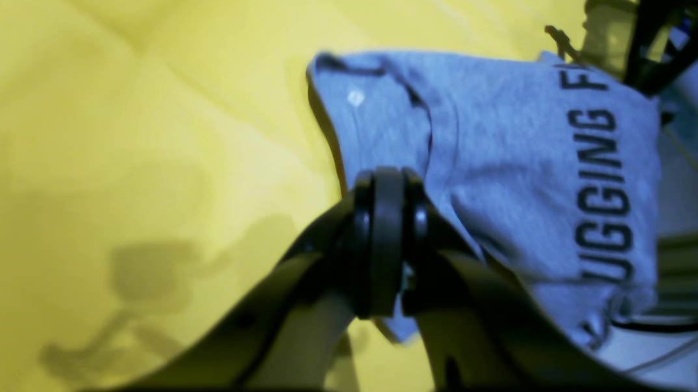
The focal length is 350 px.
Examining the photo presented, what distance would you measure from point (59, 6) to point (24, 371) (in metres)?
0.239

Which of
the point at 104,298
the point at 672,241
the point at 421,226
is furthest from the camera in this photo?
the point at 672,241

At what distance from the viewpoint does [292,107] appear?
27.4cm

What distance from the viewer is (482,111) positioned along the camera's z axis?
0.279 metres

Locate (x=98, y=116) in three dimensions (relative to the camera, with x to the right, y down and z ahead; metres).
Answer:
(-0.163, -0.051, 0.247)

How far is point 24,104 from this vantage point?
0.242 m

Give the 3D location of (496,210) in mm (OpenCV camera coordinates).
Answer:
(108, 11, 248)

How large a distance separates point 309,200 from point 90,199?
0.133 metres

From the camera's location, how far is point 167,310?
218 millimetres

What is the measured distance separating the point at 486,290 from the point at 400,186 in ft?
0.139

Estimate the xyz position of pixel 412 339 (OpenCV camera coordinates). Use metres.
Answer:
(0.044, 0.100, 0.239)

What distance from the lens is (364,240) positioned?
0.097m

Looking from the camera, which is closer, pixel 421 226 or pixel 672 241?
pixel 421 226

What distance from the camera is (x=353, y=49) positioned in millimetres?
299

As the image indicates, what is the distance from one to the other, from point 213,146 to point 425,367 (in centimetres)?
21.2

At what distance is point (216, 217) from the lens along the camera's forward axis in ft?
0.791

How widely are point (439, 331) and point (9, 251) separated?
0.251 meters

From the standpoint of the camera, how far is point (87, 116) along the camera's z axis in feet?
0.807

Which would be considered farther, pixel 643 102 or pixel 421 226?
pixel 643 102

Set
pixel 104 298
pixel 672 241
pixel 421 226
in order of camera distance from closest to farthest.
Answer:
pixel 421 226 < pixel 104 298 < pixel 672 241

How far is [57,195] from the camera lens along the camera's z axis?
0.228 metres

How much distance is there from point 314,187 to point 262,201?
0.037 m

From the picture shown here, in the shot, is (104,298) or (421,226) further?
(104,298)
